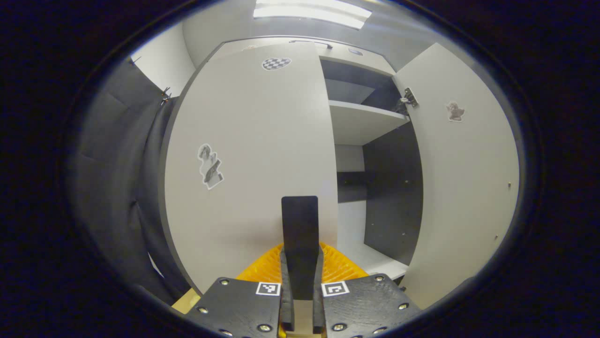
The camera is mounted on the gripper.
Operator: How far away does the spot at (377, 150) sit from the point where this was shot? Answer in cm.
Robot: The distance from the camera to the spot at (377, 150) is 27.6 centimeters.
Operator: Depth check: which is nearer the camera, the spot at (256, 271) or the spot at (405, 154)?
Robot: Of the two, the spot at (256, 271) and the spot at (405, 154), the one nearest the camera is the spot at (256, 271).
Operator: Need depth of the spot at (406, 195) from the camera. Answer in cm.
Robot: The camera sees the spot at (406, 195) at a depth of 19.5 centimeters.
Operator: For the log: distance between the spot at (406, 195) and the spot at (377, 150)? Answer in cm.
Robot: The vector from the spot at (406, 195) to the spot at (377, 150) has a length of 12.5 centimeters.
Operator: how far the spot at (282, 126) from the spot at (366, 73)
Answer in cm.
Robot: The estimated distance from the spot at (366, 73) to the spot at (282, 126) is 18.4 centimeters.
